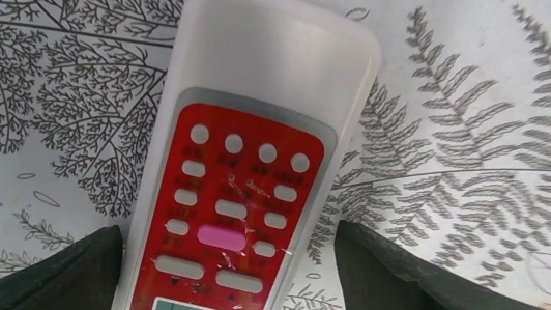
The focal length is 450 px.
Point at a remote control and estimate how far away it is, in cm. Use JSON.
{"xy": [272, 68], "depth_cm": 11.6}
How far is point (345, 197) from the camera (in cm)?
14.7
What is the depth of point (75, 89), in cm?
13.2
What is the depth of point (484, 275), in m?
0.160
